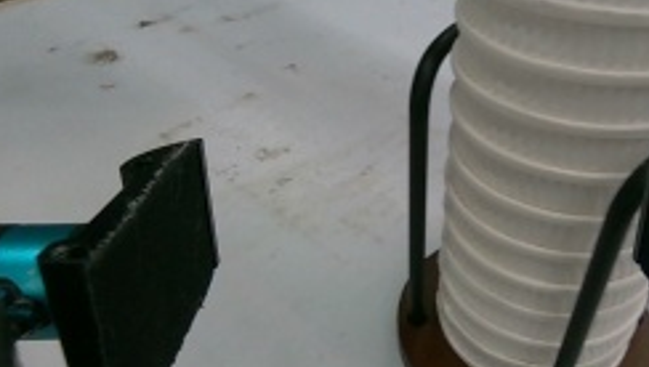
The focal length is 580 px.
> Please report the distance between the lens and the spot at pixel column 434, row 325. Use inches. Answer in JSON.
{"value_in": 9.2}
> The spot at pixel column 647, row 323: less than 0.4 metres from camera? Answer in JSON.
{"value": true}
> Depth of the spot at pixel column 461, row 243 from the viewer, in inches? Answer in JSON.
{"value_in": 7.5}
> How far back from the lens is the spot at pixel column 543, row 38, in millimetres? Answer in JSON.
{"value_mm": 133}
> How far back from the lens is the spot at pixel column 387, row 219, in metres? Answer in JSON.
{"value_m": 0.306}
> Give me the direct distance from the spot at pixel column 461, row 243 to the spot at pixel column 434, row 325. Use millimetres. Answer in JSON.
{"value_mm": 57}
